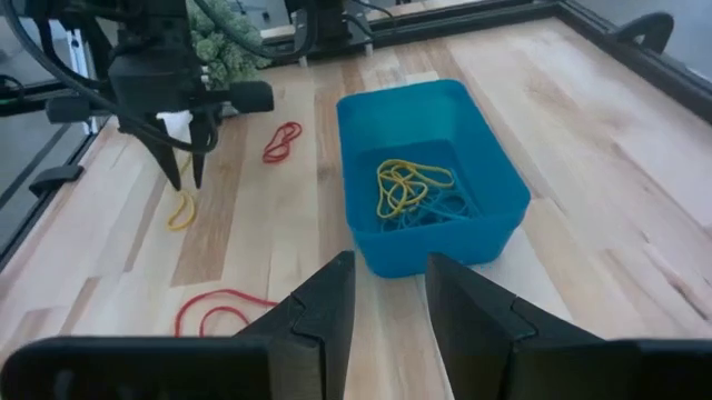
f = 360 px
Comparing the surface at [87, 61] and the surface at [543, 211], the smaller distance from the camera belongs to the surface at [543, 211].
Comparing the surface at [89, 297] and the surface at [23, 195], the smaller distance from the camera belongs to the surface at [89, 297].
Comparing the surface at [553, 129] and the surface at [507, 255], the smaller distance from the camera belongs to the surface at [507, 255].
The surface at [181, 47] is at a depth of 0.298 metres.
